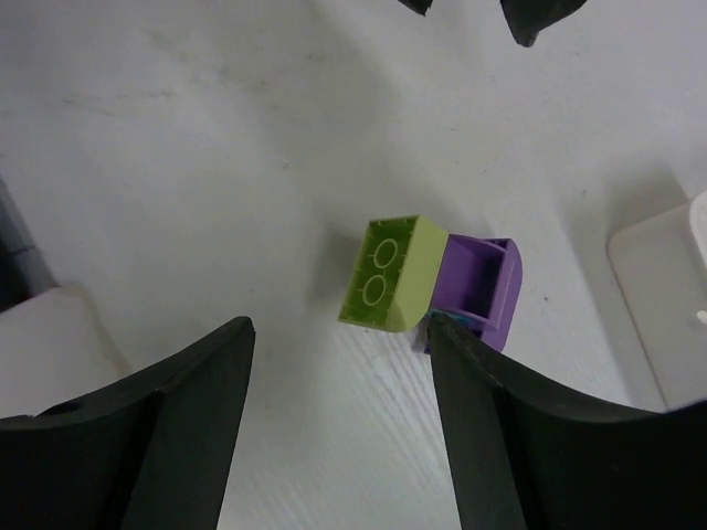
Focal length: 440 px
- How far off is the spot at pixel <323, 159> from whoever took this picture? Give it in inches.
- 8.8 inches
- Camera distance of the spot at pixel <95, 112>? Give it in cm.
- 19.7 centimetres
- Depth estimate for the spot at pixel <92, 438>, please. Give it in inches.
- 2.3 inches
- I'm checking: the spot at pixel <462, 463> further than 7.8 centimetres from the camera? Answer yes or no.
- yes
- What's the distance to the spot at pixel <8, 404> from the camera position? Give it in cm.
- 17.2 centimetres
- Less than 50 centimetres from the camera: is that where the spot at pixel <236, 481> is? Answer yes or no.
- yes
